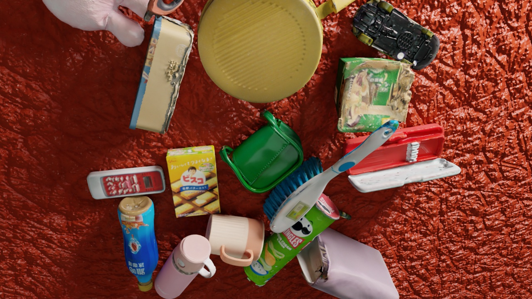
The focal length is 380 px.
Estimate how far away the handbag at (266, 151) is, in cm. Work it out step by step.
Opposite edges: (237, 177), (292, 129)
True size ≈ 13.4 cm
Apparent size = √((292 - 237)² + (177 - 129)²) = 73 px
Distance from the camera = focal length · true size / apparent size = 380 · 13.4 / 73 = 69.8 cm
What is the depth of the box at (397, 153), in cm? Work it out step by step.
Opposite edges: (353, 187), (457, 165)
True size ≈ 20.1 cm
Apparent size = √((457 - 353)² + (187 - 165)²) = 106 px
Distance from the camera = focal length · true size / apparent size = 380 · 20.1 / 106 = 72.1 cm
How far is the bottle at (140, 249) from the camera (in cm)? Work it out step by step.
Opposite edges: (133, 196), (147, 290)
True size ≈ 19.0 cm
Apparent size = √((147 - 133)² + (290 - 196)²) = 95 px
Distance from the camera = focal length · true size / apparent size = 380 · 19.0 / 95 = 76.0 cm
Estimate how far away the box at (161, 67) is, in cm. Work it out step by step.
Opposite edges: (176, 19), (149, 130)
True size ≈ 17.8 cm
Apparent size = √((176 - 149)² + (130 - 19)²) = 114 px
Distance from the camera = focal length · true size / apparent size = 380 · 17.8 / 114 = 59.3 cm
